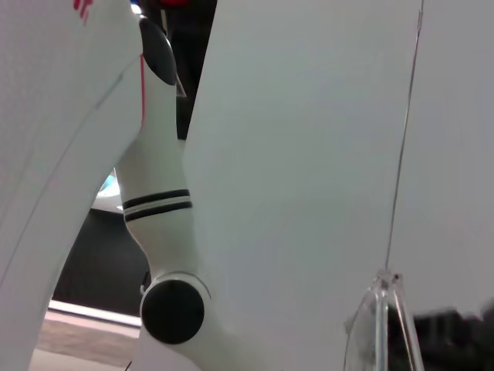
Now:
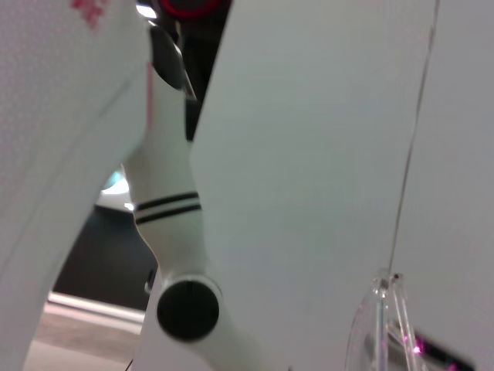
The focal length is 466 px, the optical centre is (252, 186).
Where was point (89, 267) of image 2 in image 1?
[85, 272]
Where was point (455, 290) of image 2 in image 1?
[451, 283]
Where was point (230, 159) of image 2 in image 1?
[223, 157]
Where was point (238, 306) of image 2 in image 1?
[234, 305]
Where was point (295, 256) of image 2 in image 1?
[290, 253]
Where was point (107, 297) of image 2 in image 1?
[103, 301]
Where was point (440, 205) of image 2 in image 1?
[434, 199]
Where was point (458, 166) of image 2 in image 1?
[452, 160]
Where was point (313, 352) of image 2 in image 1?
[311, 349]
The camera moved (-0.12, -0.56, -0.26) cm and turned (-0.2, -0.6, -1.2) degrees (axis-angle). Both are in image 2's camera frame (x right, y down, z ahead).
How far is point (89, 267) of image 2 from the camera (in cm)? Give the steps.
Match in image 1: (85, 272)
Lens distortion: small
Corrected for the turn = (85, 272) rotated by (0.2, 0.6, 1.2) degrees = (89, 267)
Shift in x = 89 - 89 = 0 px, too small to triangulate
Depth by eye ≈ 291.6 cm
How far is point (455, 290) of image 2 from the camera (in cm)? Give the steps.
Match in image 1: (451, 283)
Lens distortion: small
Corrected for the turn = (451, 283) rotated by (0.2, 0.6, 1.2) degrees = (455, 286)
Shift in y = 286 - 290 = -4 px, too small to triangulate
Depth by eye ≈ 62.8 cm
